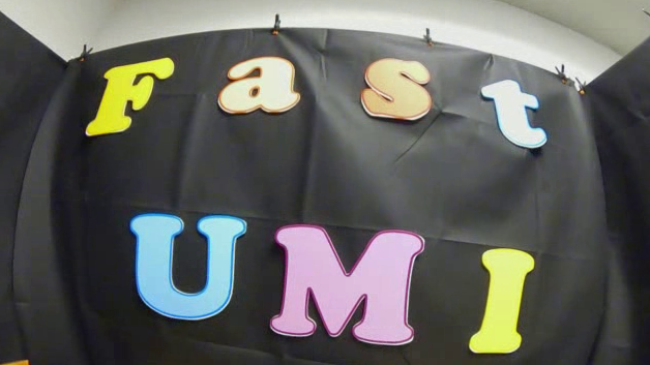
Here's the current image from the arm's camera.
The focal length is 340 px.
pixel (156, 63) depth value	88cm
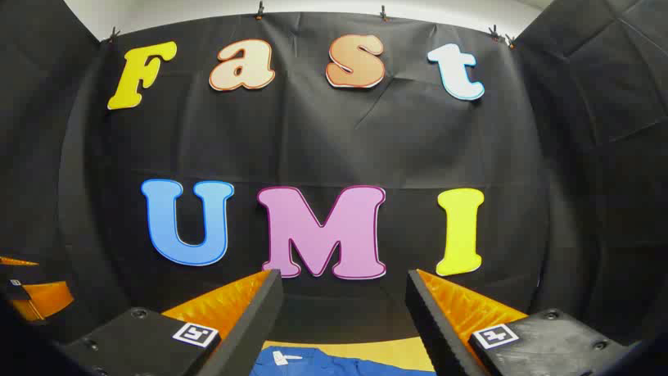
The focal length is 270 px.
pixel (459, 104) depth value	73cm
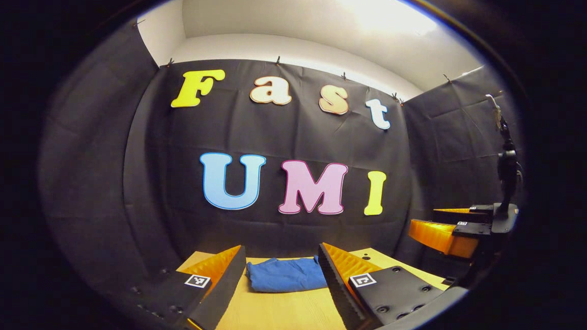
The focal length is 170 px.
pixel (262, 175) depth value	82cm
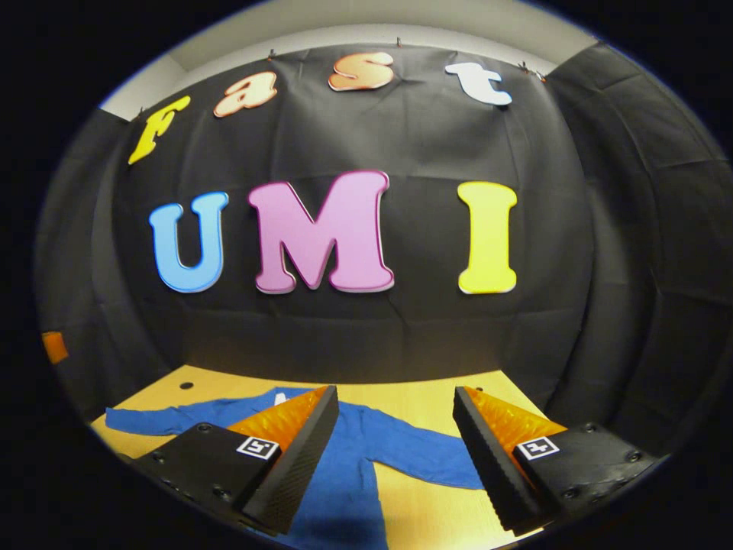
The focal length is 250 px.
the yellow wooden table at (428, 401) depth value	52cm
